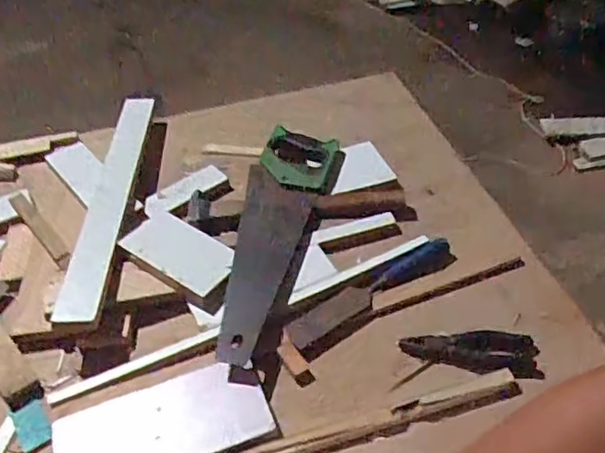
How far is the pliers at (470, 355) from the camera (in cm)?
68.9
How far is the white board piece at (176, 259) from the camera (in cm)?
77.2
